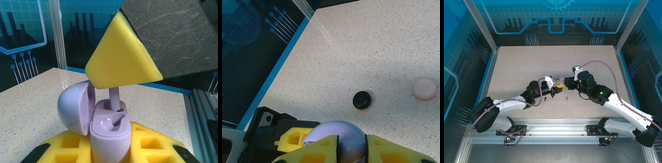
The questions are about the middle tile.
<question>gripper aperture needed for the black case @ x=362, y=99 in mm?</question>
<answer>48 millimeters.</answer>
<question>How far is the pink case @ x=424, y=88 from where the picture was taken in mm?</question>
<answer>335 millimeters.</answer>
